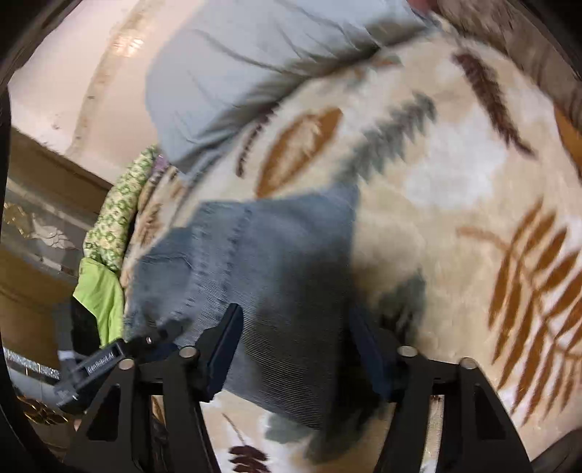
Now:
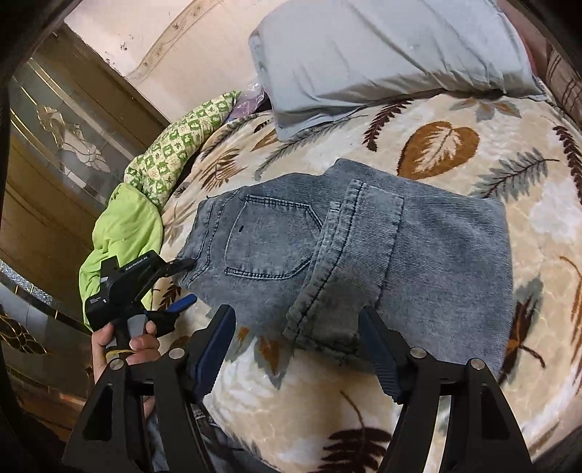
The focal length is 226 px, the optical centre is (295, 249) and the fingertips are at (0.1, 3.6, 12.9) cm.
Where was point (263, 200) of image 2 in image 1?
[156, 259]
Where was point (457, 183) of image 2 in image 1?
[307, 182]
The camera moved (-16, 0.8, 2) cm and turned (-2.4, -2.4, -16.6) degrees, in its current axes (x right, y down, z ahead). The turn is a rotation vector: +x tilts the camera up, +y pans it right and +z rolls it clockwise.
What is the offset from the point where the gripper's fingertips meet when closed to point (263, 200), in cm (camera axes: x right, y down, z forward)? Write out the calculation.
In image 1: (156, 259)
Lens distortion: too large to triangulate
Depth by eye: about 30.2 cm
Right of the camera: about -4.4 cm
Down from the camera: about -6.8 cm
Offset = (right, down, depth) - fingertips = (-4.4, -6.8, 30.2) - (0.1, 3.6, 12.9) = (-4.5, -10.4, 17.3) cm
Would the fingertips close on that exact spot? no
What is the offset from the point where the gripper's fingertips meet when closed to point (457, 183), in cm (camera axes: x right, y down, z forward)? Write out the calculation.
In image 1: (307, 182)
Lens distortion: too large to triangulate
Depth by eye: about 22.5 cm
Right of the camera: about 20.7 cm
Down from the camera: about -8.5 cm
Offset = (right, down, depth) - fingertips = (20.7, -8.5, 22.5) - (0.1, 3.6, 12.9) = (20.6, -12.1, 9.6) cm
Would the fingertips close on that exact spot? no
